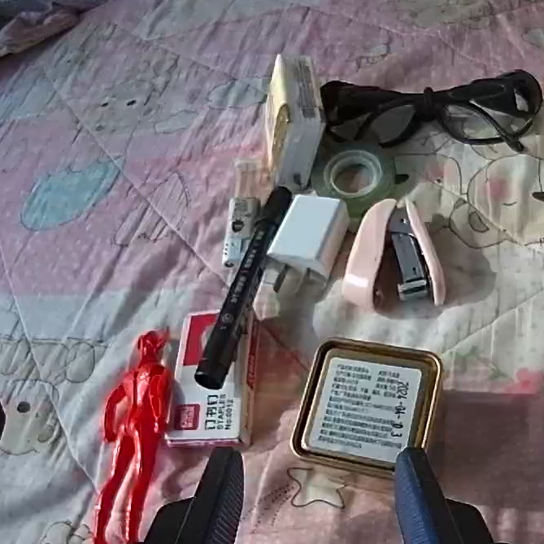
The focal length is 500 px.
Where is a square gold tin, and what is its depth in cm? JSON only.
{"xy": [369, 405], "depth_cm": 17.0}
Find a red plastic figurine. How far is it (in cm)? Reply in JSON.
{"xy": [129, 440], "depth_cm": 23.2}
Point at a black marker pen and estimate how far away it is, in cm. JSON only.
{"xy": [239, 289], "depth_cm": 24.1}
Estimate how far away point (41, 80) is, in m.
0.524
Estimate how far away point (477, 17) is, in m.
0.345
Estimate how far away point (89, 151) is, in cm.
39.1
